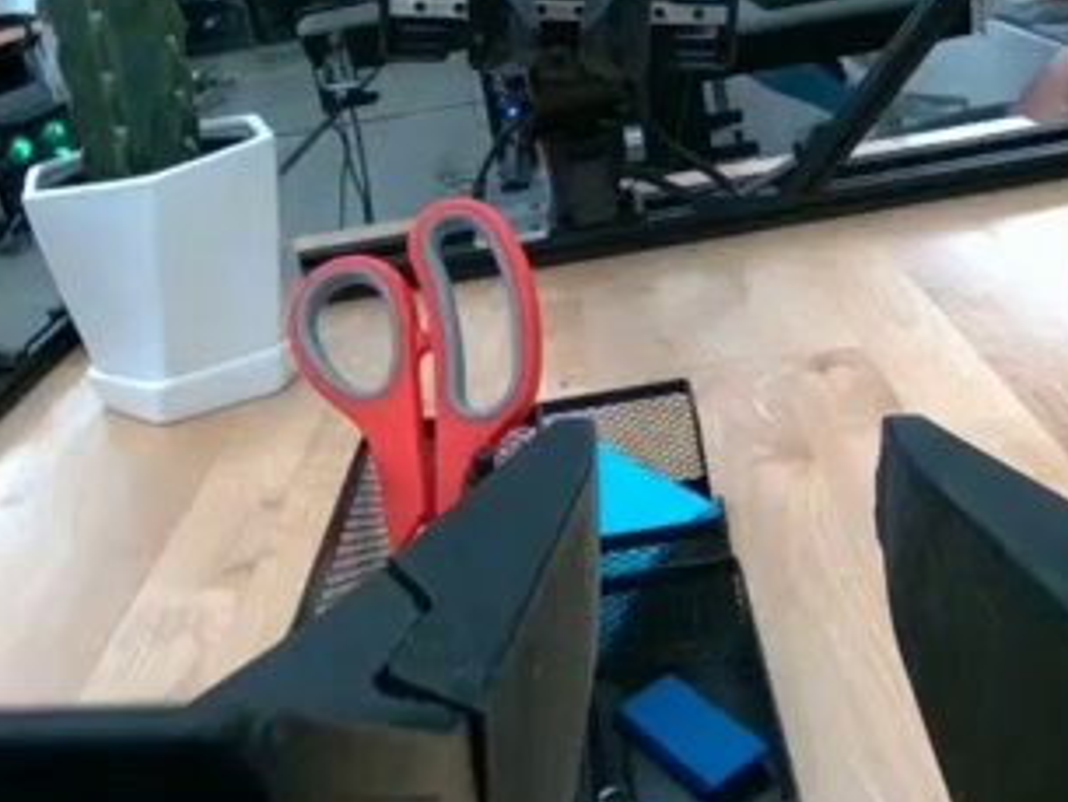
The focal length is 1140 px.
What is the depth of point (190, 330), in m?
0.63
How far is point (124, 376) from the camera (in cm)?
64.7
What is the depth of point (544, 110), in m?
0.74
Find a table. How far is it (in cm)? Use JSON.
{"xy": [1034, 386], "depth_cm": 51.7}
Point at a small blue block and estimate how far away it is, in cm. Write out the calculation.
Location: (695, 737)
Edges: (666, 773), (720, 708)
Size in pixels = √((720 - 666)² + (773 - 708)²) = 85 px
Physical size ≈ 2.5 cm
Distance from the camera = focal length · physical size / size in pixels = 1140 · 2.5 / 85 = 33.5 cm
